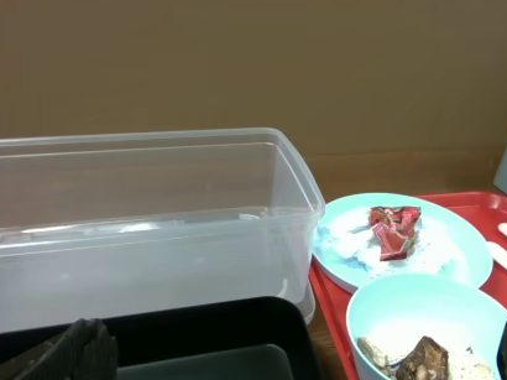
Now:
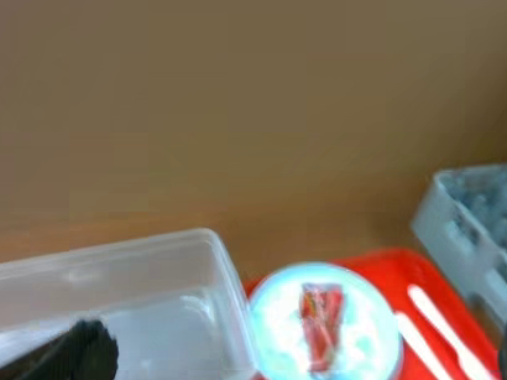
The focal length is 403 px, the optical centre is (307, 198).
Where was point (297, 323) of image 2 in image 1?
[366, 233]
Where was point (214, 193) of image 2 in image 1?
hidden
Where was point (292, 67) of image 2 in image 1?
[360, 6]
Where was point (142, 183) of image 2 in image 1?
[210, 125]
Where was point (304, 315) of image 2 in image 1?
[375, 223]
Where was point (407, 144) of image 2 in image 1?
[483, 111]
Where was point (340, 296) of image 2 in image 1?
[416, 213]
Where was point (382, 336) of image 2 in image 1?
[469, 254]
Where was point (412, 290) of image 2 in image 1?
[503, 225]
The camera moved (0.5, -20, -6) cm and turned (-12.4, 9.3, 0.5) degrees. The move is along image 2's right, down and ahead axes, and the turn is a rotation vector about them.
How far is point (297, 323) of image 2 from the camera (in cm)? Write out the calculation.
In image 1: (366, 233)
Lens distortion: small
Without the rotation = (366, 233) rotated by (12.4, -9.3, -0.5) degrees = (300, 145)
Parallax in y = 145 - 323 = -178 px
Pixels from centre = 145 - 198 = -53 px
Depth = (focal length * move down - pixels from centre * move ahead) / parallax = (403 * (-20) - (-53) * (-6)) / (-178) = (-8060 - 318) / (-178) = -8378 / (-178) = 47.1 cm
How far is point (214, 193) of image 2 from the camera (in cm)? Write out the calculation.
In image 1: hidden, so can't triangulate
Depth: about 63.2 cm
